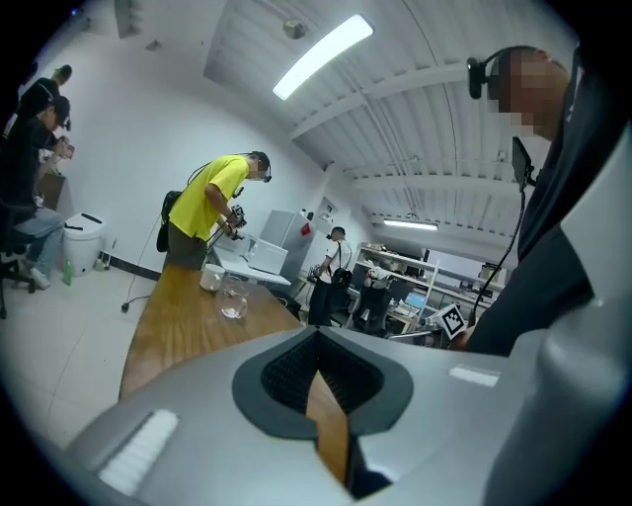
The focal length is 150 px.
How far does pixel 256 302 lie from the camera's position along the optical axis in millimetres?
680

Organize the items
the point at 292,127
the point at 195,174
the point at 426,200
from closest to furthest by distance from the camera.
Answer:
the point at 195,174
the point at 292,127
the point at 426,200

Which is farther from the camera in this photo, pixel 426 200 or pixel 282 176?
pixel 426 200

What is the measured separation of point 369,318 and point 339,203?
2124 mm

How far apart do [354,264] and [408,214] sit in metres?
1.831

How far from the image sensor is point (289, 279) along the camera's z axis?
6.576 feet

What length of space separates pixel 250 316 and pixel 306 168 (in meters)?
2.535

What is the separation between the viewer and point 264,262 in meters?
1.253

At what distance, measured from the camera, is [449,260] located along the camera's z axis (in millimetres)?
4231

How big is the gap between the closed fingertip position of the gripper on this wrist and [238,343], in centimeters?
39.5

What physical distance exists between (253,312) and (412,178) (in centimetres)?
273.3

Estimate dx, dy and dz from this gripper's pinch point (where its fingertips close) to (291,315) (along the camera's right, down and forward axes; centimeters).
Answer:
(-12.5, 26.9, 59.9)

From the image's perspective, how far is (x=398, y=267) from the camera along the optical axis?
3.339 metres

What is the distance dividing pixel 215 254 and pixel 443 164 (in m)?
2.939

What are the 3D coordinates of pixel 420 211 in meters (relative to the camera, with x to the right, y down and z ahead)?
(2.331, -0.884, 2.858)

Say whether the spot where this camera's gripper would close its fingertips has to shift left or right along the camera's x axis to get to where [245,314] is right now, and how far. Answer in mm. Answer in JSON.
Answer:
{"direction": "left", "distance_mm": 281}

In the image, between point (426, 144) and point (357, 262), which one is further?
point (357, 262)

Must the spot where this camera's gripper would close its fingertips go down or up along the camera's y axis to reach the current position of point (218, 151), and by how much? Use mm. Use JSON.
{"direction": "up", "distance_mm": 1324}

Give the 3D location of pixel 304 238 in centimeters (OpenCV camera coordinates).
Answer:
(-14.4, -17.8, 201.2)

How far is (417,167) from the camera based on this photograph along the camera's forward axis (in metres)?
1.822

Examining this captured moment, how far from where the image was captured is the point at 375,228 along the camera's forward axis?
13.974 ft

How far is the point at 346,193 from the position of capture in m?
2.911

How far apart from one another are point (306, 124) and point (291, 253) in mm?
1868

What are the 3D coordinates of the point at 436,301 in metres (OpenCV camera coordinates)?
(2.769, 1.145, 2.745)

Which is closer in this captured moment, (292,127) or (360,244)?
(292,127)

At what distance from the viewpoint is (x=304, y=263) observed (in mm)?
2599

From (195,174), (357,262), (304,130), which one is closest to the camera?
(195,174)
